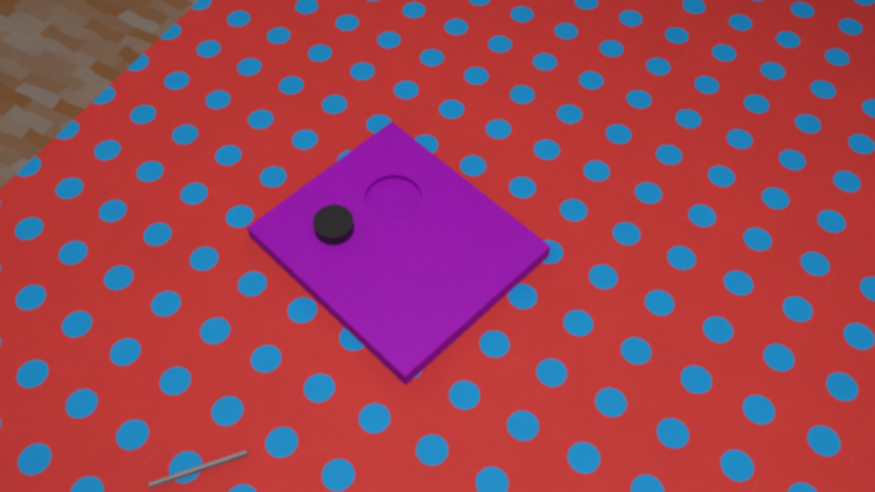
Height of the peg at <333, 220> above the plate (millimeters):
10
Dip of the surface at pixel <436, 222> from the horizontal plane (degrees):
0
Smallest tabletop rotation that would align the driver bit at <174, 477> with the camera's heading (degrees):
70
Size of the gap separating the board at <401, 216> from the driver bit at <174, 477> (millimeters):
104
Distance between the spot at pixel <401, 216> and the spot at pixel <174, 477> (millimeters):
242
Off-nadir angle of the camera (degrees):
33
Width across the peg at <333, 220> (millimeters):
29
